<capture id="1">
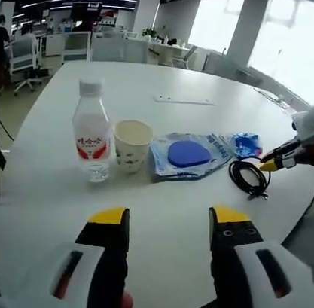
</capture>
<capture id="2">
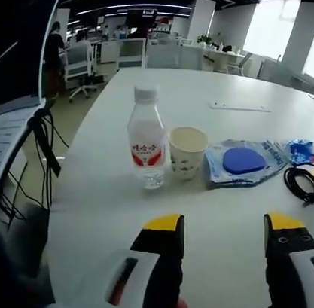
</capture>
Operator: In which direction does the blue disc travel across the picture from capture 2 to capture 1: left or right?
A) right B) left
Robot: B) left
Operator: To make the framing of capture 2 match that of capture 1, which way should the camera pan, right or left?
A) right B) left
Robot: A) right
